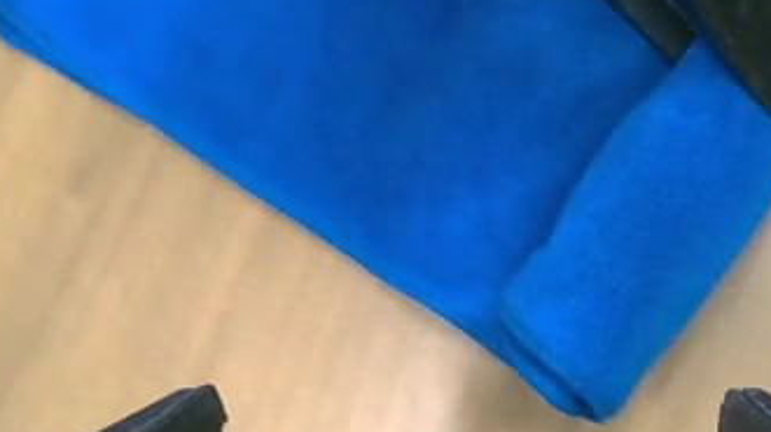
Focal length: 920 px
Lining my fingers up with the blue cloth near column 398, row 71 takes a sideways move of 3 cm to the left.
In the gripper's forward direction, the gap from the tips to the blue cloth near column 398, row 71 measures 17 cm.
